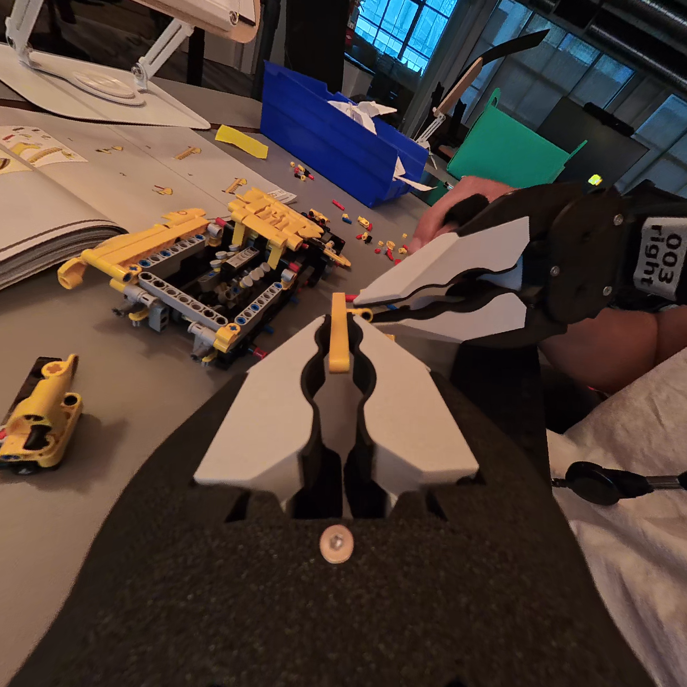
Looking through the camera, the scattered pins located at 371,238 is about 44.4 centimeters away.
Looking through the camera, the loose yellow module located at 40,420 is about 10.9 centimeters away.
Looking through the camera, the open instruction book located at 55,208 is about 18.7 centimeters away.
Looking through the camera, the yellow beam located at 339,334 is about 13.1 centimeters away.
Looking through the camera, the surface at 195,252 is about 20.6 centimeters away.
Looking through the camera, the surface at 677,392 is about 26.0 centimeters away.
